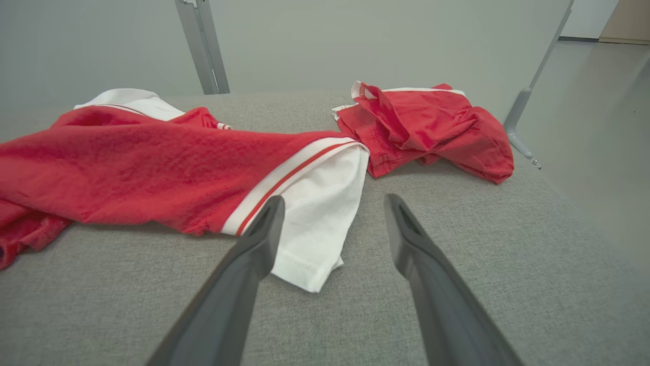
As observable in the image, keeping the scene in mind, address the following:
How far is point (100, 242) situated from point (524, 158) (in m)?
0.442

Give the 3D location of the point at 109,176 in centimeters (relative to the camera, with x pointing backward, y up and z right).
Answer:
(-20.1, 0.5, -17.7)

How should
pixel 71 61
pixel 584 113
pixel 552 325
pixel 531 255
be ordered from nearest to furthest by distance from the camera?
pixel 552 325 < pixel 531 255 < pixel 71 61 < pixel 584 113

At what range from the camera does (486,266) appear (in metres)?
0.194

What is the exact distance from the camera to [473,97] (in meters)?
0.821

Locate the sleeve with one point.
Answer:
(320, 213)

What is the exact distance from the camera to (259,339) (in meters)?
0.156

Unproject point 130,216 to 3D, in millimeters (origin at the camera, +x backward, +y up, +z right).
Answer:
(-193, -27, -153)

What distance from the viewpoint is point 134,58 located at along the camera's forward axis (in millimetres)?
597

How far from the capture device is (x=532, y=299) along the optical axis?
17.8cm

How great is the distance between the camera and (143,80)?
0.636 meters

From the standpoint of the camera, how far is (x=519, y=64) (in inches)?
30.15

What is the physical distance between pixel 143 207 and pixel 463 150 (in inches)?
11.38

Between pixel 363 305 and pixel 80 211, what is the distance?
0.231m

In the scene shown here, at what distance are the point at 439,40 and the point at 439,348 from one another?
80.0 cm

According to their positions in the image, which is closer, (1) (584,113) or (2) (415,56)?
(2) (415,56)

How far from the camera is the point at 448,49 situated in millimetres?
696

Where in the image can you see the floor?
(599, 127)
